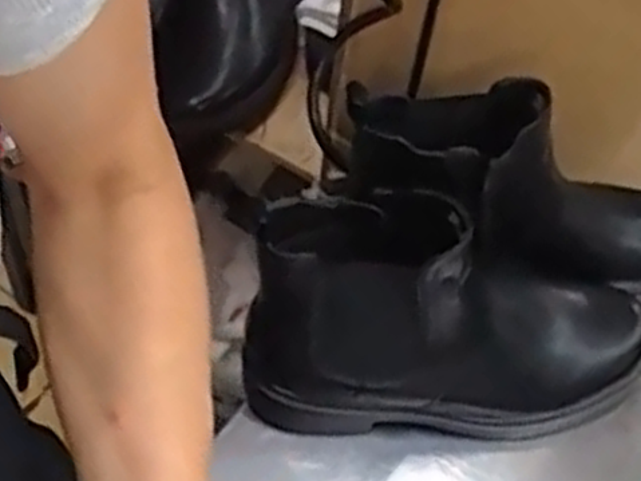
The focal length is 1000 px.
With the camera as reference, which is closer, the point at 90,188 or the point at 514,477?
the point at 90,188

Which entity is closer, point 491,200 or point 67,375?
point 67,375

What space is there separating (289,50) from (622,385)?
0.436 meters

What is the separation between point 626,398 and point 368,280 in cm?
22.4

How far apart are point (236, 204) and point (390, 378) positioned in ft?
0.423

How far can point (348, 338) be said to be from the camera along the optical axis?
0.546 metres

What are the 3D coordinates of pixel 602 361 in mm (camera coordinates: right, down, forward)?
(176, 75, 630)

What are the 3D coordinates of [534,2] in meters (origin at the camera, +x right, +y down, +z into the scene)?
(0.172, -0.191, 0.804)

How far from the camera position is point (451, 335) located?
0.571 metres

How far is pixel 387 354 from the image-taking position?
0.549 metres

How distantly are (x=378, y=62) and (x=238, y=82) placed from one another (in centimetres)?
26.3

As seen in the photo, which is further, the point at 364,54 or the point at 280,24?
the point at 280,24

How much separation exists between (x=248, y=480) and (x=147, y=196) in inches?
9.56

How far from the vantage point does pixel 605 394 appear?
63.1 cm

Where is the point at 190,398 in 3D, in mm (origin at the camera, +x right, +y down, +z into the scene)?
(-55, 67, 427)

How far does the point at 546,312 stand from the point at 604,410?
8.1 cm

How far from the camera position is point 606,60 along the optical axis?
75.9cm

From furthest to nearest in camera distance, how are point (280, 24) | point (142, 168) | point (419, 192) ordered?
point (280, 24) > point (419, 192) > point (142, 168)

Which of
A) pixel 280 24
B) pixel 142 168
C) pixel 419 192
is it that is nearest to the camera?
pixel 142 168

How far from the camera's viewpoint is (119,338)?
1.364 ft

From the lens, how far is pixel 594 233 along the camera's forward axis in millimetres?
638

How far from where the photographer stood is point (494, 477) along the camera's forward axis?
0.619 meters

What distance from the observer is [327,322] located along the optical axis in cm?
54.5
